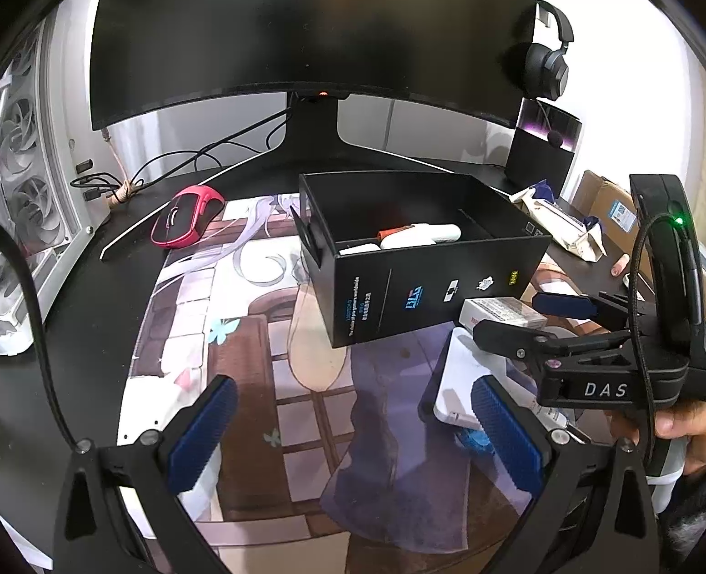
What is the distance between the camera and the spot at [180, 156]?
(a) 17.1 inches
(b) 8.1 inches
(c) 36.2 inches
(d) 3.8 inches
=> a
What is the distance between the camera and the spot at [482, 177]?
(a) 19.3 inches
(b) 6.9 inches
(c) 11.6 inches
=> a
What is the distance between the camera and the spot at [476, 255]?
(a) 29.4 inches
(b) 17.6 inches
(c) 6.3 inches
(d) 10.5 inches
=> c
What is the distance between the camera and the spot at [305, 368]?
(a) 14.0 inches
(b) 6.5 inches
=> b
What is the distance between the camera and the spot at [326, 101]?
(a) 7.8 inches
(b) 4.0 inches
(c) 15.4 inches
(d) 2.0 inches
=> c
